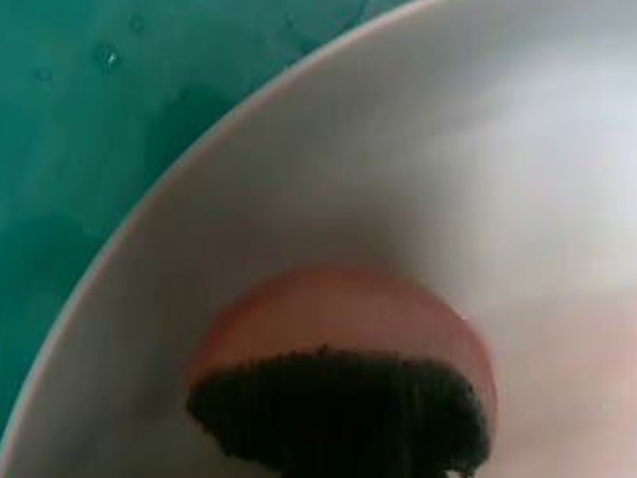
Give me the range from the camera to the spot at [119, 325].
It's roughly 84 millimetres from the lens.
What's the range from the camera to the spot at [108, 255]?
Somewhere near 80 millimetres.
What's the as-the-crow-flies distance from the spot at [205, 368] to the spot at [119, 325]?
Looks like 13 millimetres.
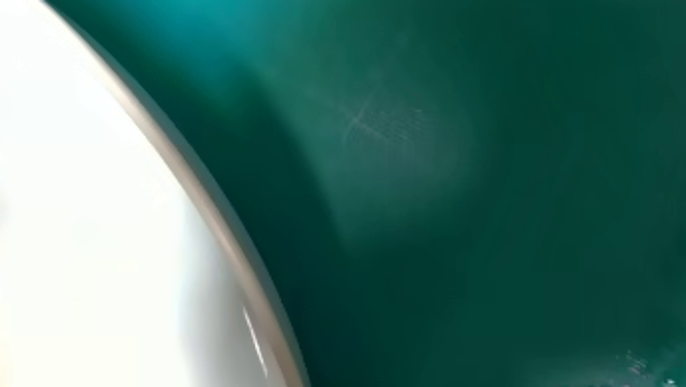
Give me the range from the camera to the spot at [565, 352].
It's roughly 85 millimetres from the lens.
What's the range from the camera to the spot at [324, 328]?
Somewhere near 92 millimetres.
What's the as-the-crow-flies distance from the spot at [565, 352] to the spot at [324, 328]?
Looks like 33 millimetres.
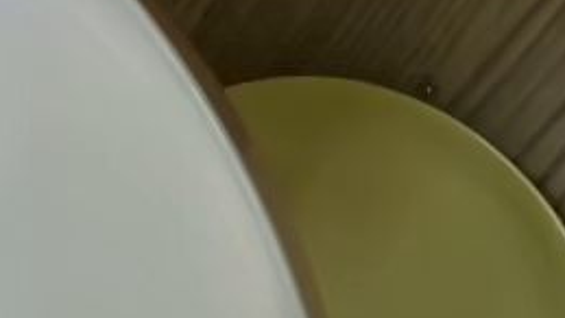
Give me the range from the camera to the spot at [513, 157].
It's roughly 206 millimetres from the lens.
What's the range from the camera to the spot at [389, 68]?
Somewhere near 224 millimetres.
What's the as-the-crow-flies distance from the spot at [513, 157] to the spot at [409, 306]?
Looks like 55 millimetres.
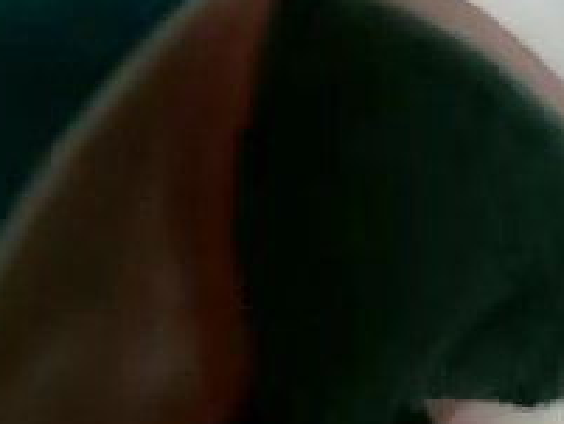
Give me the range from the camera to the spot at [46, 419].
It's roughly 98 millimetres from the lens.
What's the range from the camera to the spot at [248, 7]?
Somewhere near 90 millimetres.
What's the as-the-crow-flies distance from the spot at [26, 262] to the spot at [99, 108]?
Looks like 17 millimetres.
